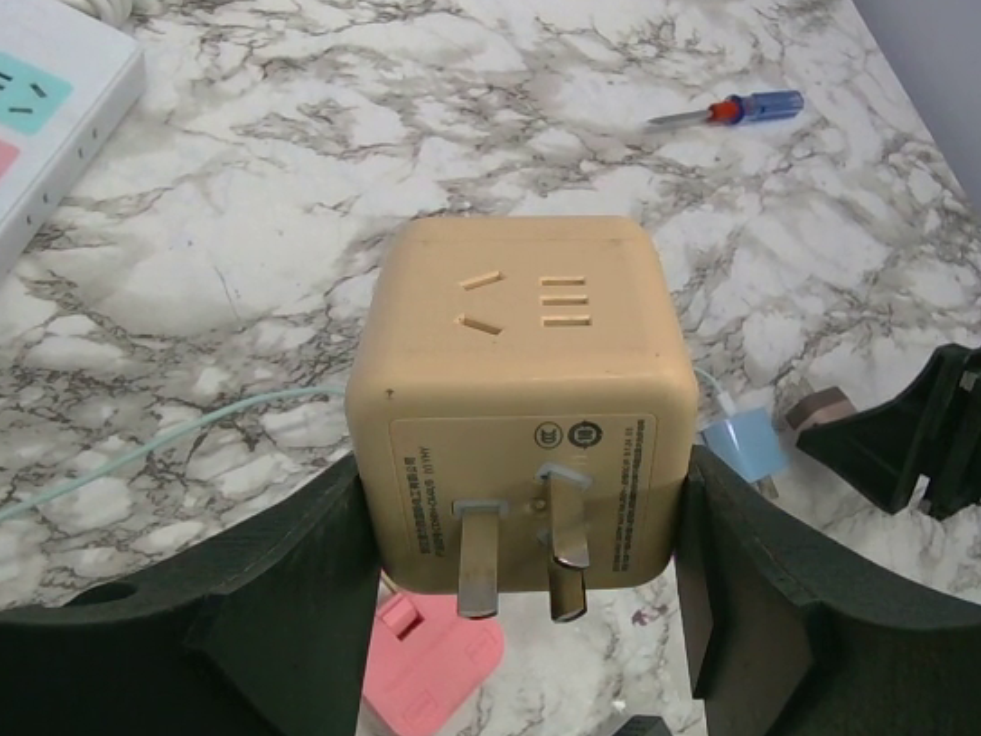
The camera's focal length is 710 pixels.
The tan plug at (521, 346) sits 4.4 inches from the camera.
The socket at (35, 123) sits 12.1 inches from the camera.
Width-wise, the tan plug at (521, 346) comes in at 2.1 inches.
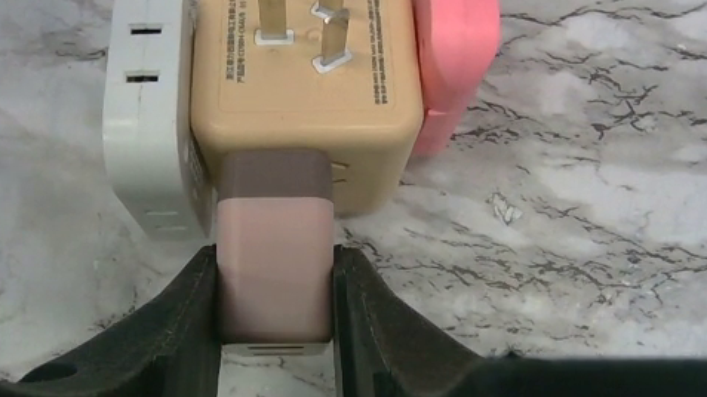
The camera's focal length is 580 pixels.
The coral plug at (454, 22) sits 5.3 inches from the camera.
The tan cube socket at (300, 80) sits 5.5 inches from the camera.
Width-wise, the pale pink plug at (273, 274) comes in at 1.0 inches.
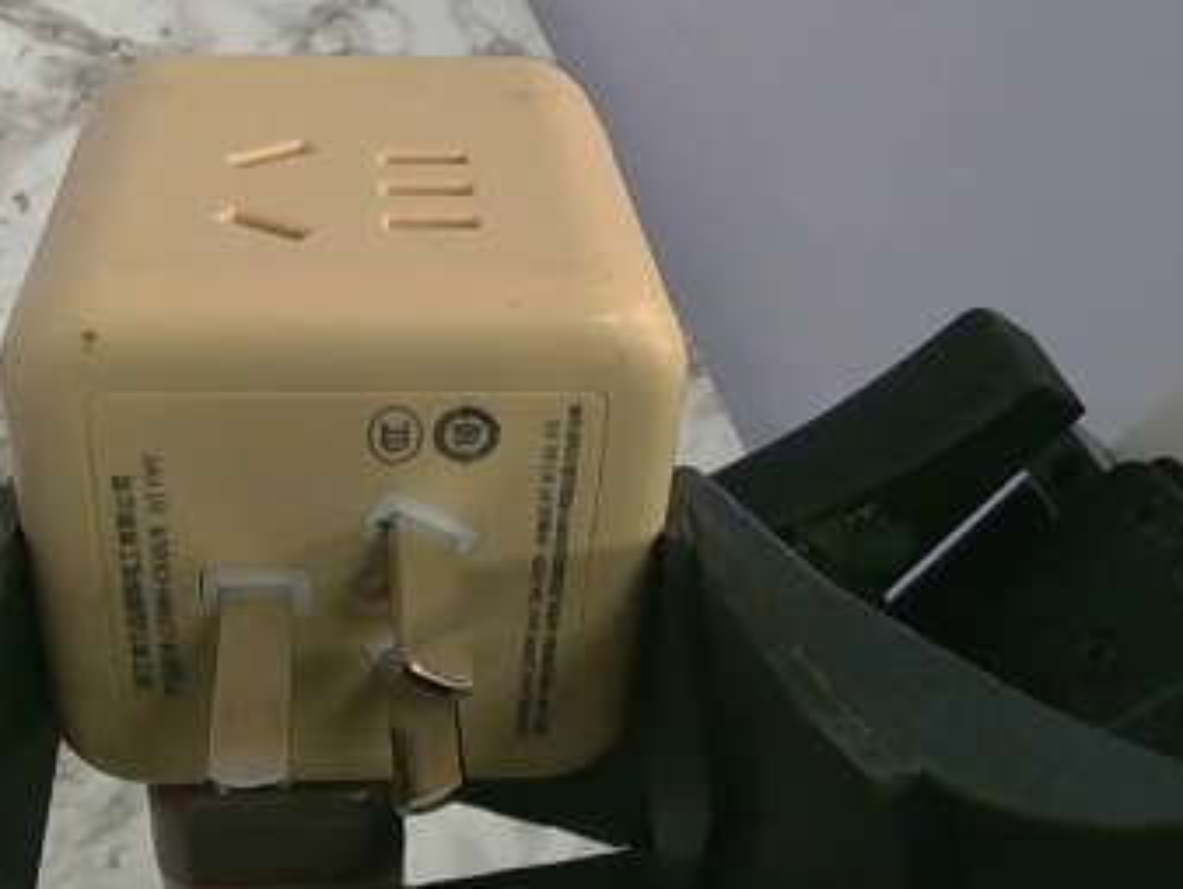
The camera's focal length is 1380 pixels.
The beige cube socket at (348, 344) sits 4.3 inches from the camera.
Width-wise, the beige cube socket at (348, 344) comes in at 2.2 inches.
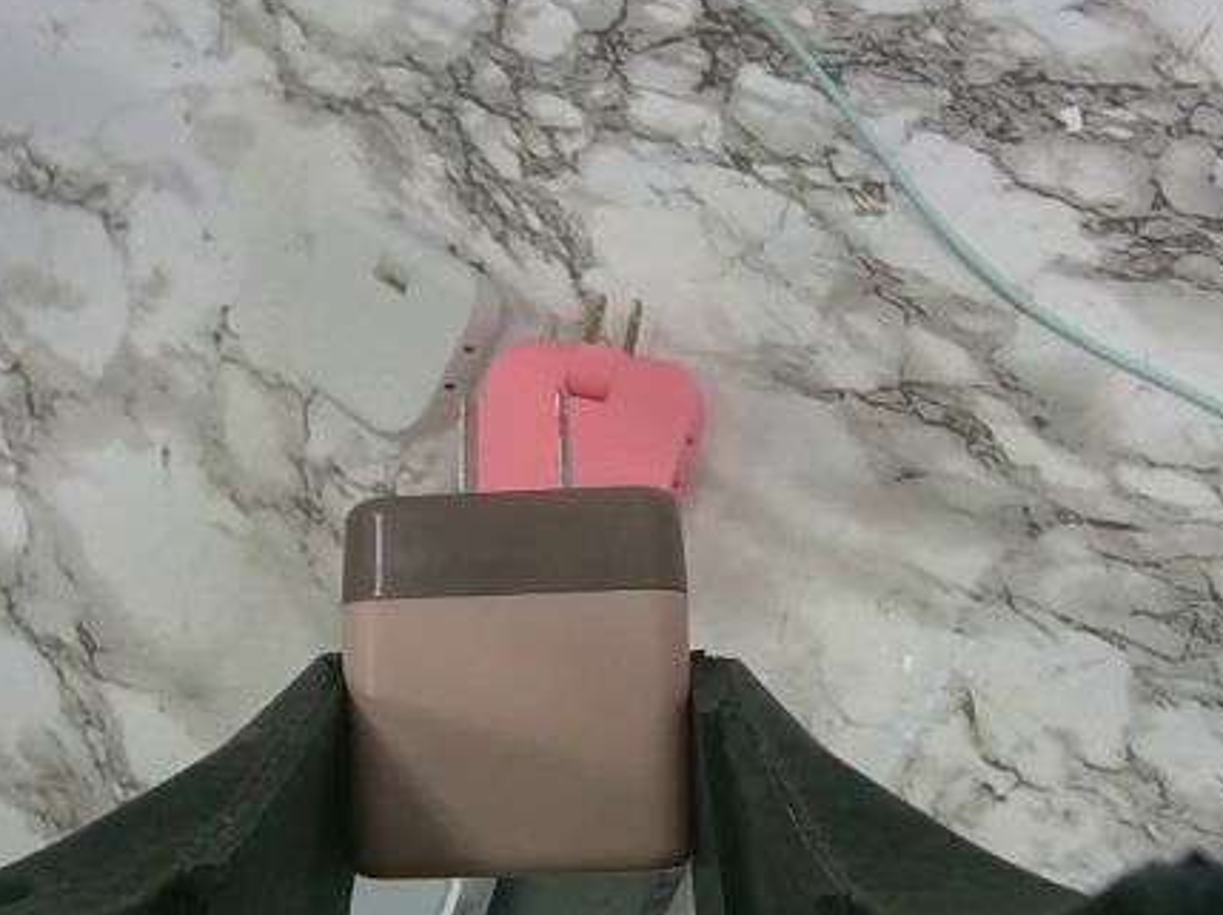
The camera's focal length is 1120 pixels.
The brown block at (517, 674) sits 5.0 inches from the camera.
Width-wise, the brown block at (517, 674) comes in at 1.5 inches.
